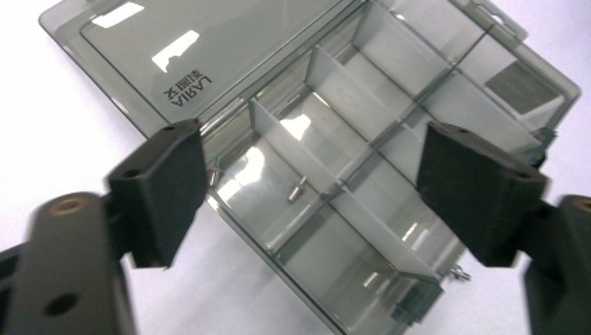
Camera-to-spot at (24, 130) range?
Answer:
7.0 in
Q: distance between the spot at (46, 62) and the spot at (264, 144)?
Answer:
5.8 in
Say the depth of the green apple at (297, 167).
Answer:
Not in the image
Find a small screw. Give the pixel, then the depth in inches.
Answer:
(297, 189), 7.2 in
